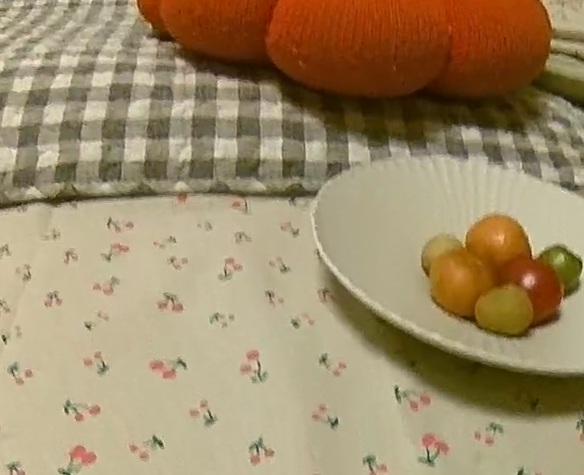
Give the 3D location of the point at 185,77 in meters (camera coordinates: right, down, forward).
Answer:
(-0.082, -0.120, 0.455)

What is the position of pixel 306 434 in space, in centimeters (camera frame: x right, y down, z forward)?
(0.5, 8.1, 25.3)

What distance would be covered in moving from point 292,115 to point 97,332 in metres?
0.215

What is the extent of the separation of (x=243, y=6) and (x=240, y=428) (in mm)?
296

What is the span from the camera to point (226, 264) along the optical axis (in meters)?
0.352

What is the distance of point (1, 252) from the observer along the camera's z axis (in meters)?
0.361

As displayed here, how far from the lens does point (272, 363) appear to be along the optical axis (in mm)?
287

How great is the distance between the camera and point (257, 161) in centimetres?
42.1

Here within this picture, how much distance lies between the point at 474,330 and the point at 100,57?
350 millimetres

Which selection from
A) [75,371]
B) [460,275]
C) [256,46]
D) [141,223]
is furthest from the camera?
[256,46]

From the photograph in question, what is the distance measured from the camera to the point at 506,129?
480mm

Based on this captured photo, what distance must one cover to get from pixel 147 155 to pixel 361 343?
0.201 m

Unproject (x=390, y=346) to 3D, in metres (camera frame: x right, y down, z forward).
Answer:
(0.048, 0.053, 0.302)

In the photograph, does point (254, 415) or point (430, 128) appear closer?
point (254, 415)

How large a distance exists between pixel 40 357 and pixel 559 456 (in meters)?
0.247

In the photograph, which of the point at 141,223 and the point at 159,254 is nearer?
the point at 159,254

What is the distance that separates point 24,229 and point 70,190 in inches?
1.55

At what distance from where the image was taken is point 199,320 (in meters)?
0.313

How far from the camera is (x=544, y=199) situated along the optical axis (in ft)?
1.313

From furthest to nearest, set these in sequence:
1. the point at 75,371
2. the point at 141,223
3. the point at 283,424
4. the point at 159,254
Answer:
the point at 141,223 > the point at 159,254 > the point at 75,371 > the point at 283,424

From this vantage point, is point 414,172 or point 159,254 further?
point 414,172

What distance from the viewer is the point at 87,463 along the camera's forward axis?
0.234 m

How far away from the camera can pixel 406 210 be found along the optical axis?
15.19 inches
